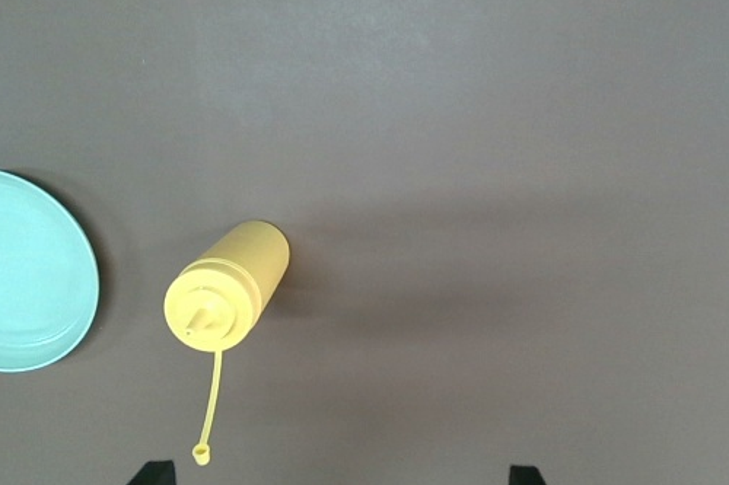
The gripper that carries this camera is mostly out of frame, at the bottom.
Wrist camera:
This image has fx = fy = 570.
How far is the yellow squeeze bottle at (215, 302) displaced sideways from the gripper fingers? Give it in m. 0.102m to the left
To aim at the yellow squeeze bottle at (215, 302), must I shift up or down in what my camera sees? Up
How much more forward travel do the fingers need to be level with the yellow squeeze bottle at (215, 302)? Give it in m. 0.220m
